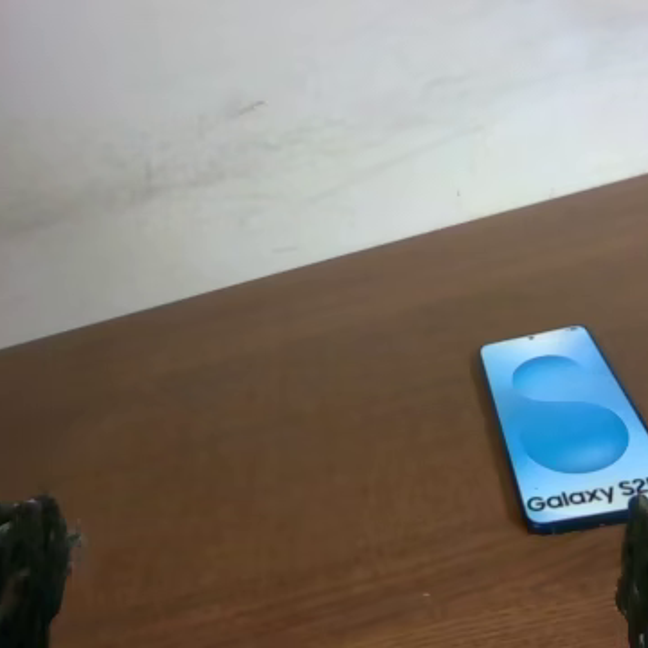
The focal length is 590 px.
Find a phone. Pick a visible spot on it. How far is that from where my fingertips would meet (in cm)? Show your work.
Where the fingertips would meet: pixel (350, 532), depth ≈ 9.5 cm
Phone: pixel (589, 461), depth ≈ 30.2 cm
Ahead = object depth - fingertip depth = 30.2 - 9.5 = 20.7 cm
Right of the fingertips ≈ 12.2 cm
Down from the fingertips ≈ 3.7 cm
Total distance = sqrt(ahead^2 + right^2 + down^2) = sqrt(20.7^2 + 12.2^2 + 3.7^2) = 24.3 cm
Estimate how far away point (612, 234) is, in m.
0.518
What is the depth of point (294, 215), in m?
0.608
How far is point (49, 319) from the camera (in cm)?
64.4
